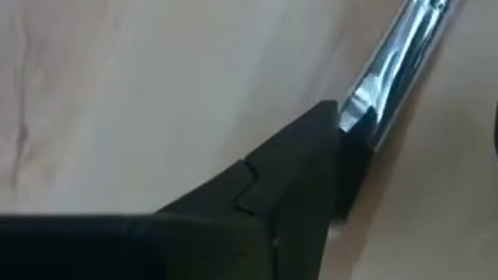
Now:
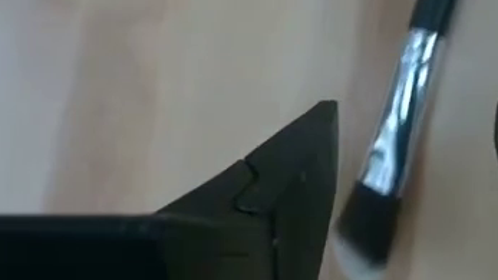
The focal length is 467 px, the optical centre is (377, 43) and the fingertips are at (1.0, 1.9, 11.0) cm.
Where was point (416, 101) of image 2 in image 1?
[419, 45]
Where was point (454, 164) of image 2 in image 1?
[445, 127]
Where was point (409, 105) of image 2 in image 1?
[410, 47]
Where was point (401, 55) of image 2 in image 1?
out of view
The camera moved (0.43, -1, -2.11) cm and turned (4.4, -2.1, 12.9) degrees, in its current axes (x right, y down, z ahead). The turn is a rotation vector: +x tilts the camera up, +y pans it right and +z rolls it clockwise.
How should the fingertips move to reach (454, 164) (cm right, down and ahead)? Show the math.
Match in image 1: (445, 127)
Lens distortion: small
Corrected for the turn = (445, 127) rotated by (-4.4, 2.1, -12.9) degrees = (485, 145)
Shift in x = 485 - 454 = 31 px
Pixels from centre = 485 - 377 = 108 px
Depth = (focal length · move right - pixels from centre · move ahead) / shift = (467 · 0.43 - 108 · (-2.11)) / 31 = (200.81 - (-227.88)) / 31 = 428.69 / 31 = 13.8 cm
Right of the camera = (x - centre x) · depth / focal length = (454 - 377) · 13.8 / 467 = 2.3 cm
Down from the camera = (y - centre y) · depth / focal length = (164 - 43) · 13.8 / 467 = 3.6 cm
From the fingertips = (right, down, depth) - fingertips = (2.3, 3.6, 13.8) - (1.0, 1.9, 11.0) = (1.3, 1.7, 2.8) cm
Between the fingers? no
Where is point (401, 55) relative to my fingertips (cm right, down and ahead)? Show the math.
Match in image 1: out of view, so can't triangulate
Depth by eye ≈ 14.3 cm
Right of the camera = (x - centre x) · depth / focal length = (401 - 377) · 14.3 / 467 = 0.7 cm
Down from the camera = (y - centre y) · depth / focal length = (55 - 43) · 14.3 / 467 = 0.4 cm
From the fingertips = (right, down, depth) - fingertips = (0.7, 0.4, 14.3) - (1.0, 1.9, 11.0) = (-0.3, -1.5, 3.3) cm
Between the fingers? no
